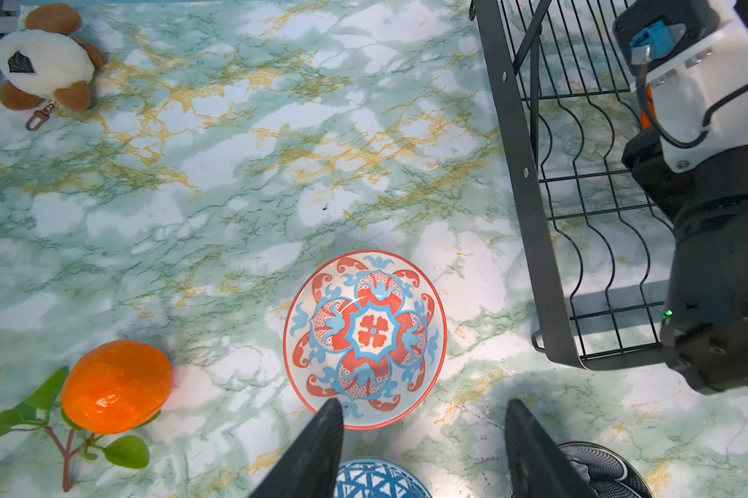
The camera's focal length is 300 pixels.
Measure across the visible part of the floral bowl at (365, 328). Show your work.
True size ≈ 12.4 cm
Edges: (293, 301), (437, 376)
Size in pixels = sqrt((437 - 293)^2 + (376 - 301)^2) = 162 px
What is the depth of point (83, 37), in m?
0.299
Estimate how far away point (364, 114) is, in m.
0.328
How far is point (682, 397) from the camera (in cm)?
28.6
